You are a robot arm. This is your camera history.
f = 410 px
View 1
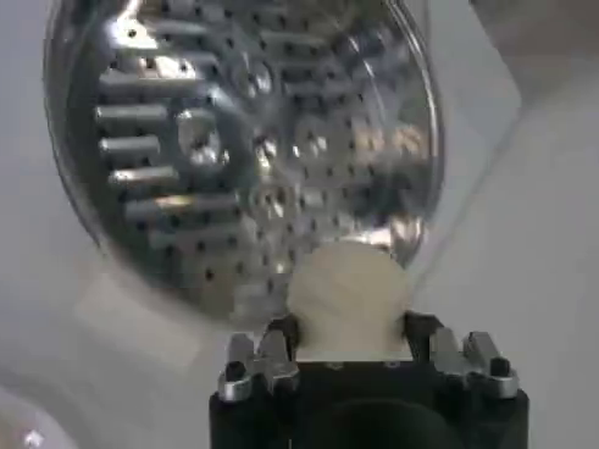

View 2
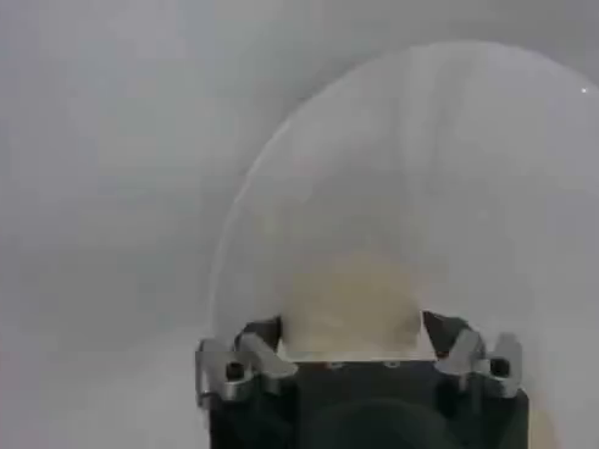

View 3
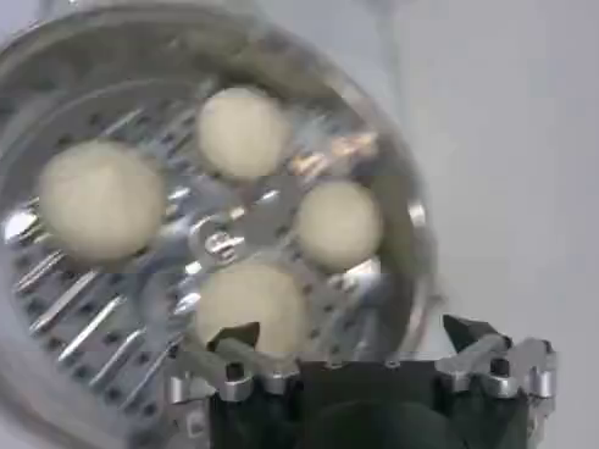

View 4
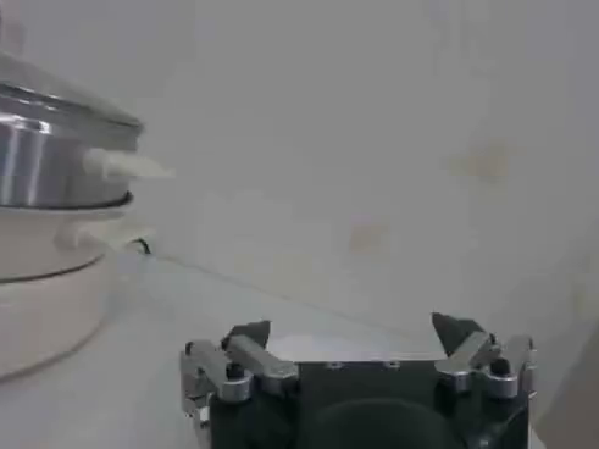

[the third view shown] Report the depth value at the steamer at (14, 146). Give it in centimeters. Looking through the camera, the steamer at (14, 146) is about 27.4 centimeters away.
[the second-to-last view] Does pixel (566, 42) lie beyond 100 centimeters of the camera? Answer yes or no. No
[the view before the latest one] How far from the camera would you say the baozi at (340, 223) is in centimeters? The distance from the camera to the baozi at (340, 223) is 32.6 centimeters.
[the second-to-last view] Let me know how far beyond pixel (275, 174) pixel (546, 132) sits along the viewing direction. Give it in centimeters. Along the optical axis, pixel (546, 132) lies beyond pixel (275, 174) by 8.5 centimeters.
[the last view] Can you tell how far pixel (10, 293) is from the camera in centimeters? Seen from the camera, pixel (10, 293) lies at a depth of 31.6 centimeters.
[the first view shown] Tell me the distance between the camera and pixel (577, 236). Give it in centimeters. The range from the camera to pixel (577, 236) is 47.3 centimeters.
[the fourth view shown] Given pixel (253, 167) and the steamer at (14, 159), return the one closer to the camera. Of pixel (253, 167) and the steamer at (14, 159), the camera is closer to the steamer at (14, 159).
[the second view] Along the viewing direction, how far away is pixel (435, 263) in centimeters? The camera depth at pixel (435, 263) is 24.9 centimeters.
